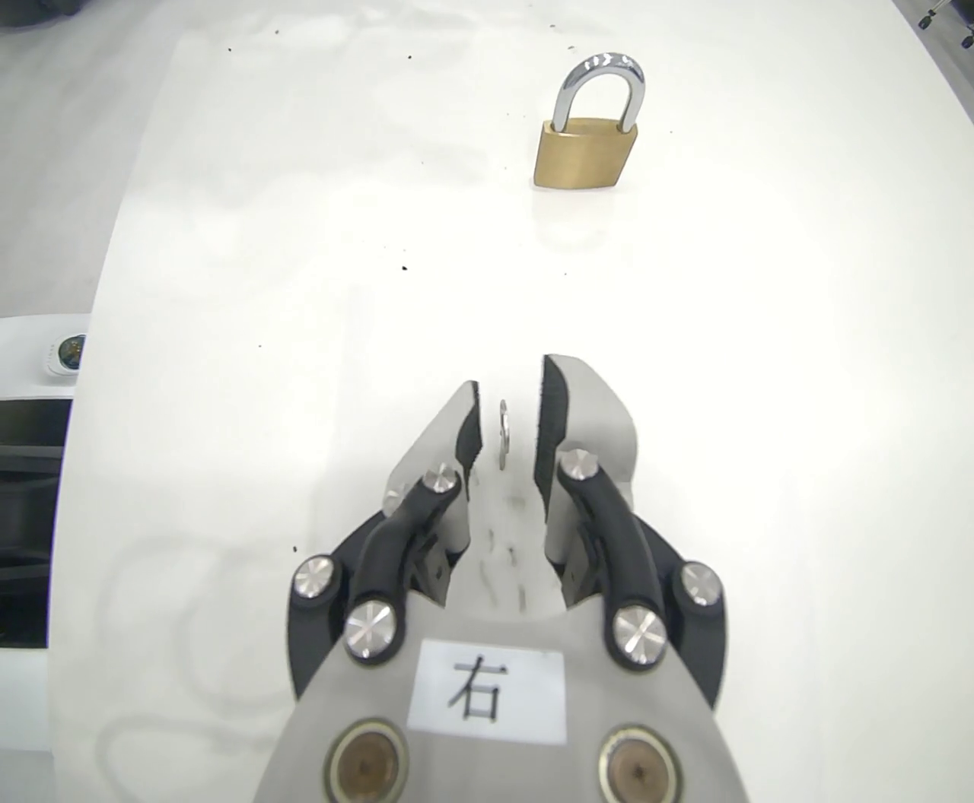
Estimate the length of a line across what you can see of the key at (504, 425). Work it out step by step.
Actual size ≈ 2.9 cm
Endpoints: (504, 399), (504, 469)
Size in the image = 469 - 399 = 70 px
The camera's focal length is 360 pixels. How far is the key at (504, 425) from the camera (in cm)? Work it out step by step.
Depth = focal length · actual size / size in the image = 360 · 2.9 / 70 = 14.9 cm
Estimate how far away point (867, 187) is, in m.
0.200
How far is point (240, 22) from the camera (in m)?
0.224
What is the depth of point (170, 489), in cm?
14.4
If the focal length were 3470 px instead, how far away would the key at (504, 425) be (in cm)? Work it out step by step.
Depth = focal length · actual size / size in the image = 3470 · 2.9 / 70 = 143.8 cm
